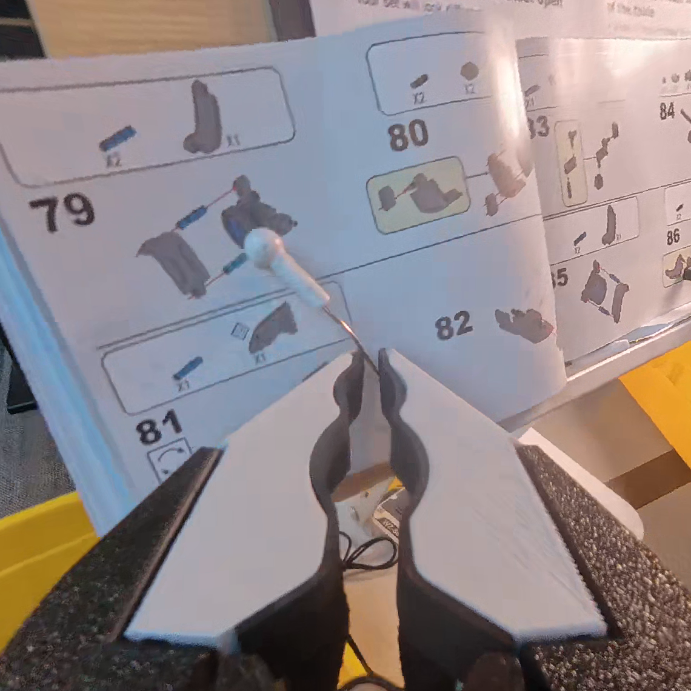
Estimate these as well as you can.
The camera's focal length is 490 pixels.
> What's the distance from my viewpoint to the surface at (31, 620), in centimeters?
The camera is 6.4 centimeters from the surface at (31, 620).
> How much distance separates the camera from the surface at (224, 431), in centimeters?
Around 14.0 centimeters.
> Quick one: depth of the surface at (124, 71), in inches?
Roughly 5.2 inches from the viewpoint.
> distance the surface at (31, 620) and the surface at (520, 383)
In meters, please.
0.155 meters
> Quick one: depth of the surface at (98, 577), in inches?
It's 2.7 inches away.
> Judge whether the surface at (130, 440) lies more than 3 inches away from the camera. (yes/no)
yes
